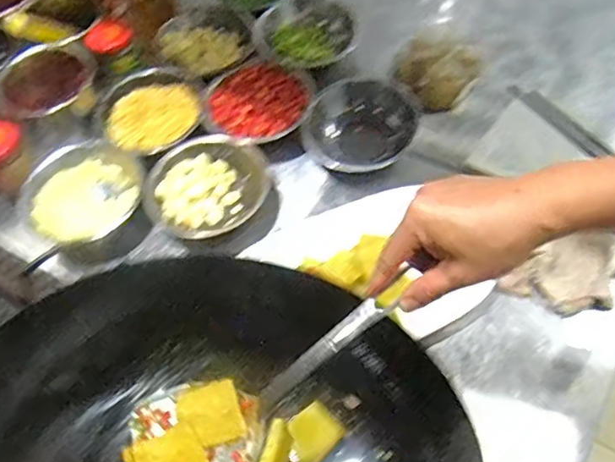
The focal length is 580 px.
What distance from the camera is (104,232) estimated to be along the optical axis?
832mm

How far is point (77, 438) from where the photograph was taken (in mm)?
525

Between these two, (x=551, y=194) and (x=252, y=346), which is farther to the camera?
(x=252, y=346)

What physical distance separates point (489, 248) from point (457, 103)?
1.929ft

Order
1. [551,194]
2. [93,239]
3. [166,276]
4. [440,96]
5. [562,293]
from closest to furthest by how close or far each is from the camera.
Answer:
1. [551,194]
2. [166,276]
3. [562,293]
4. [93,239]
5. [440,96]

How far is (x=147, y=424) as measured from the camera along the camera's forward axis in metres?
0.460

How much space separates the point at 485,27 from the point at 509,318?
1.856 feet

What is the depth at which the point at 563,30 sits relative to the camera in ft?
3.331

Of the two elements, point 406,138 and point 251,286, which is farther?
point 406,138

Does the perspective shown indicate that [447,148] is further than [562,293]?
Yes

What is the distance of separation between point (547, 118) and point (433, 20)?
0.311m

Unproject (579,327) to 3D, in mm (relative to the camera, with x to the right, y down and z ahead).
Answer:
(329, 116, 692)

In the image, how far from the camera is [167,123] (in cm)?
90.1

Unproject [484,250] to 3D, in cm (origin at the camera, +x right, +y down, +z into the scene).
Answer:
(12.2, 1.3, 39.8)

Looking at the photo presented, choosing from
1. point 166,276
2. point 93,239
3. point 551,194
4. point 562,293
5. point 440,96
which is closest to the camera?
point 551,194

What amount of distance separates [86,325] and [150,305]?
0.060 m

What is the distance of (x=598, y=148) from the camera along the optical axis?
833 millimetres

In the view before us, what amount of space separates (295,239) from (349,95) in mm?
228

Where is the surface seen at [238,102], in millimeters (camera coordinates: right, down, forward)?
(-102, -191, 879)

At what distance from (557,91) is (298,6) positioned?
43.0 cm

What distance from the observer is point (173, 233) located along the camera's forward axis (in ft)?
2.607

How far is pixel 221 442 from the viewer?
45.6cm

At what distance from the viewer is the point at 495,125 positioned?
0.863m
